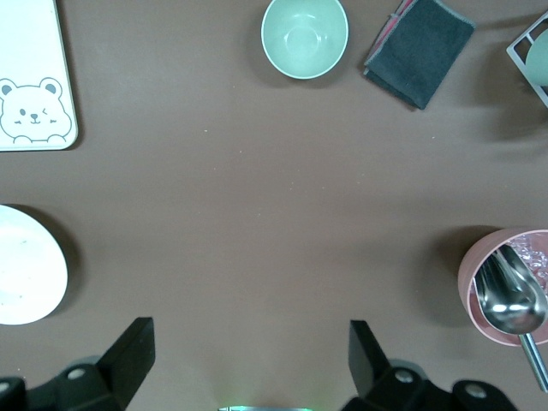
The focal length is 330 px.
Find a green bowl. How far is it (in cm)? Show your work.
Position in the image: (303, 32)
Opposite edges: (262, 39), (347, 39)
Span in pixels = 347 − 262 = 85 px
Actual span ≈ 12.1 cm
Depth = focal length × actual span / span in pixels = 330 × 12.1 / 85 = 47.0 cm
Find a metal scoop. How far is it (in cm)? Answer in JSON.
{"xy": [512, 299], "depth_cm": 53.9}
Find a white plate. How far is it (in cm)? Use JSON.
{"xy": [32, 265], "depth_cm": 58.7}
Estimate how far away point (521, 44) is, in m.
0.501
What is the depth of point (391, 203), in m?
0.567
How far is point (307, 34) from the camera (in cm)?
49.3
